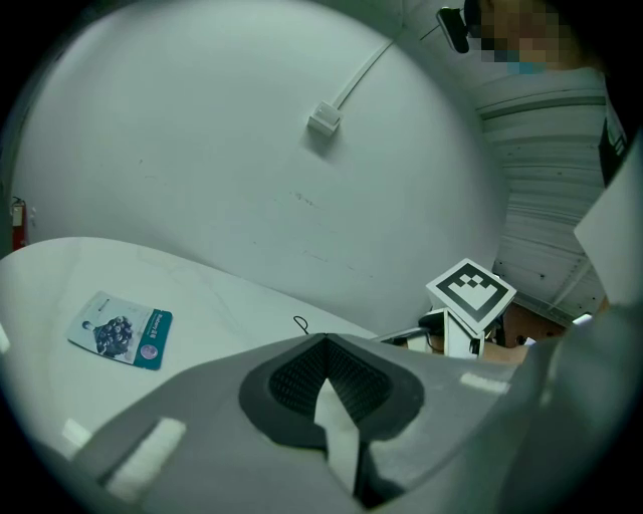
1. the surface at 215,266 vs the surface at 443,323, which is further away
The surface at 215,266
2. Please report the distance between the lens and the surface at 236,232. Round it. Write numbers in words.
Forty-two centimetres
3. camera to the surface at 438,230 distance pls
Round it. Write numbers in words.
Sixty-six centimetres
